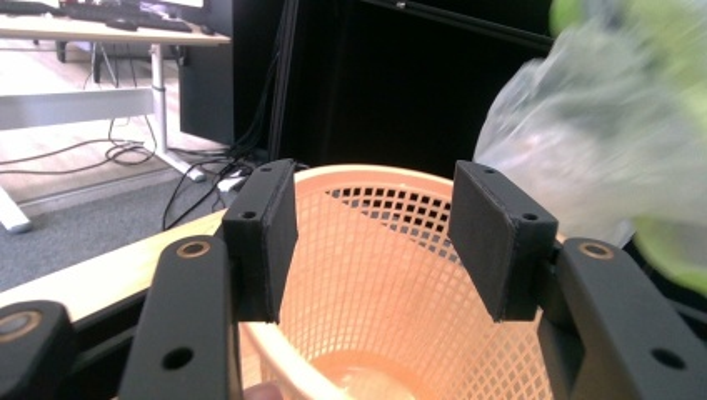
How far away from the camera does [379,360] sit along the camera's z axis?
0.416 m

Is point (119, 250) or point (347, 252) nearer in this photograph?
point (347, 252)

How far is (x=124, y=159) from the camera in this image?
6.488 feet

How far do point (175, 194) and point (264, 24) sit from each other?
0.943 m

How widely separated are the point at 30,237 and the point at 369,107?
143.6cm

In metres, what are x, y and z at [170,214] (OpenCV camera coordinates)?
(-0.849, 0.064, 1.674)

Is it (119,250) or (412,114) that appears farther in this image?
(412,114)

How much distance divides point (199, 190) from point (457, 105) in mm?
1343

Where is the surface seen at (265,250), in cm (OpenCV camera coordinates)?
(-2.0, 1.2, 8.4)

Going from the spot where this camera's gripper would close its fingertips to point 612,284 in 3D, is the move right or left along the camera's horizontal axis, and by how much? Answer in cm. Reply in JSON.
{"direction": "right", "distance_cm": 4.2}

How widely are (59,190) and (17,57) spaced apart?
225.3 centimetres

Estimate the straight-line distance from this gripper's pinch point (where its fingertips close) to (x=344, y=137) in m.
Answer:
1.657

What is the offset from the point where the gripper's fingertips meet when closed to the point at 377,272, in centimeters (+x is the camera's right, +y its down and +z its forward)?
(2.1, 8.3, 28.4)

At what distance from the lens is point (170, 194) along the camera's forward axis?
1.804 meters

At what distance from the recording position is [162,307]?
0.209ft

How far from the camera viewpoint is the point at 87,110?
1701mm

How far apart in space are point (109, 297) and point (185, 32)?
4.964 feet

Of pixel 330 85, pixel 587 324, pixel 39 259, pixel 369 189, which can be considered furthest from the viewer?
pixel 330 85

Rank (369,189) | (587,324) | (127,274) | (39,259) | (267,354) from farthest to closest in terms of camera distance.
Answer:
(39,259) > (127,274) > (369,189) > (267,354) > (587,324)

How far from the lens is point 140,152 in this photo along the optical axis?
2076 mm

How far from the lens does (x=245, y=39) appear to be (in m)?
1.744

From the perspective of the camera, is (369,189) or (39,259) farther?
(39,259)

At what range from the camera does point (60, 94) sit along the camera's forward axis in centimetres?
158.8

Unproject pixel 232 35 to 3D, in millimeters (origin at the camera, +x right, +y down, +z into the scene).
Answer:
(-572, -777, 1700)

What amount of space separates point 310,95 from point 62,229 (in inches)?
46.55

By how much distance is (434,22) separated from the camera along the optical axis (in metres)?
1.278

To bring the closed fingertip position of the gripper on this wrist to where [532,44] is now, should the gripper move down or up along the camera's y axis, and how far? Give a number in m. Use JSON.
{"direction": "up", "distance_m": 0.457}
